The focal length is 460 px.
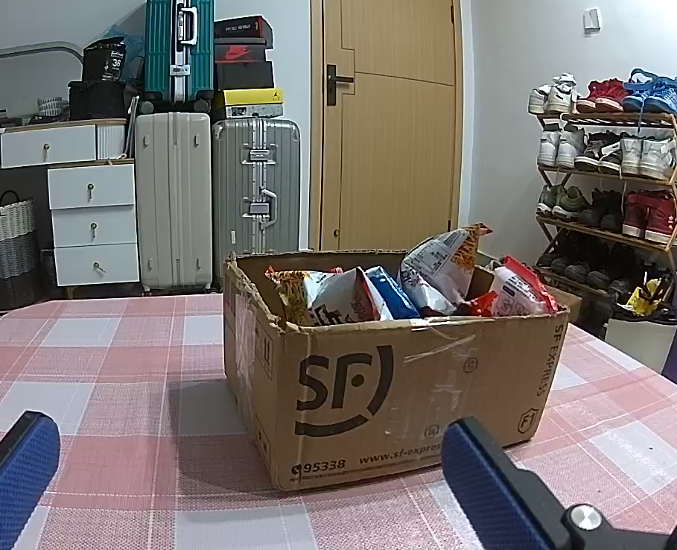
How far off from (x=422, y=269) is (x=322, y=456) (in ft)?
0.610

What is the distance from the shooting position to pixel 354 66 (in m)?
2.632

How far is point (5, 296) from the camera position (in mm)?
1759

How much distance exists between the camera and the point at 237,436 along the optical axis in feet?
1.198

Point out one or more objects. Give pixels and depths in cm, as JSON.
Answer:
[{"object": "brown cardboard box", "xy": [393, 390], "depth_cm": 28.3}]

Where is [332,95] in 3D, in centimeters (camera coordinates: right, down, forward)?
(-0.4, -107.4, 263.1)

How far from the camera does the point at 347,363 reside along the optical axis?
265 millimetres

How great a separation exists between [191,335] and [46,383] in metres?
0.199

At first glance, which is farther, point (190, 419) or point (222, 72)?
point (222, 72)

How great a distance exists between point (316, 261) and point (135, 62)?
86.12 inches

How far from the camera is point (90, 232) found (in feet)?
6.009

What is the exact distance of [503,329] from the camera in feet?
0.991

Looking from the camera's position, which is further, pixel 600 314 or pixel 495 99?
pixel 495 99

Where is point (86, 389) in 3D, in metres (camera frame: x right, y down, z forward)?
(-0.247, 0.114, 0.398)

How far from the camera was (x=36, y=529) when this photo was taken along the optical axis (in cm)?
22.1

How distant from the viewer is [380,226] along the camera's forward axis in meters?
2.975

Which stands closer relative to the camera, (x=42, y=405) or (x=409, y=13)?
(x=42, y=405)

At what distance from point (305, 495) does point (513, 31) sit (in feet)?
10.613
